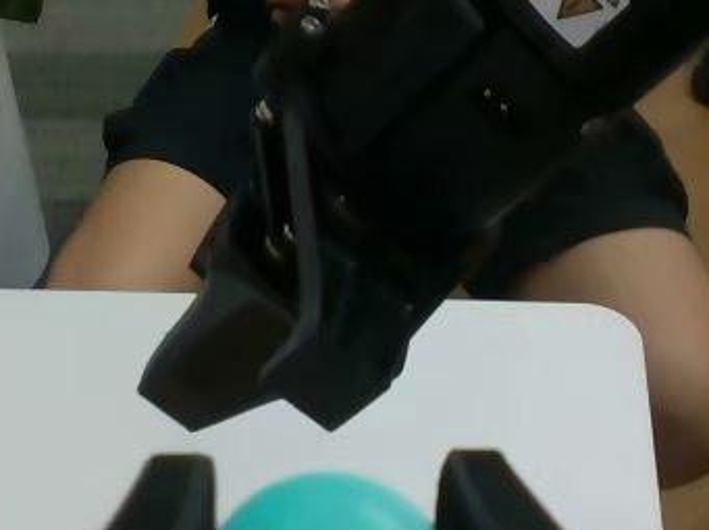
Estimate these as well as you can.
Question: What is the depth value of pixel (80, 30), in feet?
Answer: 7.9

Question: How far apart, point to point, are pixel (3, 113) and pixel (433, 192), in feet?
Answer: 4.8

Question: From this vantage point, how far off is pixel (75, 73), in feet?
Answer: 7.5

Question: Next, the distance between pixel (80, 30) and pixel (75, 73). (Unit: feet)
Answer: 0.5

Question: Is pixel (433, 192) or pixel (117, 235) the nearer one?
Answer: pixel (433, 192)

